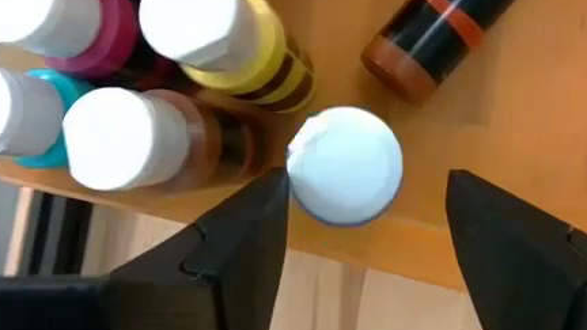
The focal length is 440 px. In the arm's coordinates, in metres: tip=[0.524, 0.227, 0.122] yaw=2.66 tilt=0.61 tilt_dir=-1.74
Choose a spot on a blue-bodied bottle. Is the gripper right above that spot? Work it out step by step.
Blue-bodied bottle: at (345, 165)
Spot straight below the gripper: (370, 197)
Error right in the image ~ -0.004 m
Error up in the image ~ 0.007 m
Image right, in the arm's axes = (cos(yaw), sin(yaw)) = (cos(2.66), sin(2.66)) = (-0.886, 0.463)
Image up, in the arm's axes = (-sin(yaw), cos(yaw)) = (-0.463, -0.886)
Move = error right * image right + error up * image up = -0.004 * (-0.886, 0.463) + 0.007 * (-0.463, -0.886) = (0.000, -0.008) m
Goal = tip + move = (0.524, 0.227) + (0.000, -0.008) = (0.524, 0.219) m
Length of the move = sqrt(0.000**2 + (-0.008)**2) = 0.008 m
Lined up (within 0.02 m)? 0.008 < 0.02, so yes
